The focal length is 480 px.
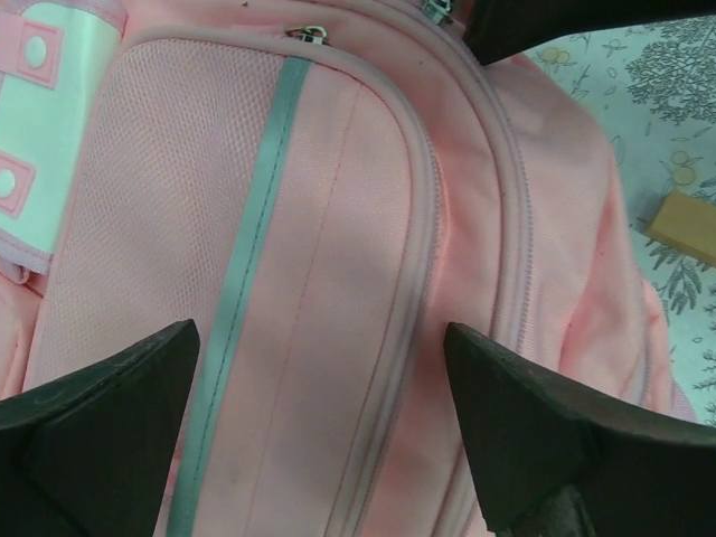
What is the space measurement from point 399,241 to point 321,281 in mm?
27

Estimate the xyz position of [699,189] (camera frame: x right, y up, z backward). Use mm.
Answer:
(186, 43, -277)

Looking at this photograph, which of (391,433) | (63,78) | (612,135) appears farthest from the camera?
(612,135)

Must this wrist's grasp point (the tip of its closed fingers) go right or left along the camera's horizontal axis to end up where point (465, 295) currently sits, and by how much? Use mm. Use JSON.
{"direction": "right", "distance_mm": 46}

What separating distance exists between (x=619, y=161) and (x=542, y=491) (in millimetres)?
253

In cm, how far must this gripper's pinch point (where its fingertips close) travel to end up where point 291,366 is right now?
1.3

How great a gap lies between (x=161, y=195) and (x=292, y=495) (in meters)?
0.111

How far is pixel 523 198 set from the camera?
0.472 feet

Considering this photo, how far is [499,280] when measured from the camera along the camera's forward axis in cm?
14.4

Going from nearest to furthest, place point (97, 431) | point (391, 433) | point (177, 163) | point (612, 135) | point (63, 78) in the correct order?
1. point (97, 431)
2. point (391, 433)
3. point (177, 163)
4. point (63, 78)
5. point (612, 135)

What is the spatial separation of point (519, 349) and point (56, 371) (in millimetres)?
174

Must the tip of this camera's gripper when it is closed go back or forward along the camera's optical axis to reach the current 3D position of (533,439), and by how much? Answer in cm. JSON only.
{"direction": "back", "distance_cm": 5.9}

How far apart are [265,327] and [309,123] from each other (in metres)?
0.065

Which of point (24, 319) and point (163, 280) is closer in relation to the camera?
point (163, 280)

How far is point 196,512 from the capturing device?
0.157 meters

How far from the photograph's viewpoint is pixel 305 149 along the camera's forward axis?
0.149 metres

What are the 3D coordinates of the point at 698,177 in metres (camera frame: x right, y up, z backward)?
(0.187, 0.050, -0.278)

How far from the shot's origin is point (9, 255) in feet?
0.655

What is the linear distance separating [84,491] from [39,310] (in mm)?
141

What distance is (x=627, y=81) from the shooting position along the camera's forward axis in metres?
0.298

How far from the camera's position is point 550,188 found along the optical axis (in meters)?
0.159

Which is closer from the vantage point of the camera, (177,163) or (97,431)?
(97,431)

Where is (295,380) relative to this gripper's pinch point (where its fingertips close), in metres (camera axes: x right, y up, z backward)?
(-0.006, -0.015, -0.001)

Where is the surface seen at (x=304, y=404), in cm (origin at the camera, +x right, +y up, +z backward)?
(-1.7, -4.2, -14.8)

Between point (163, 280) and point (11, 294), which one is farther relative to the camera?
point (11, 294)

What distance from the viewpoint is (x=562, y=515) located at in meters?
0.079

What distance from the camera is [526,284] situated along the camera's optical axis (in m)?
0.144
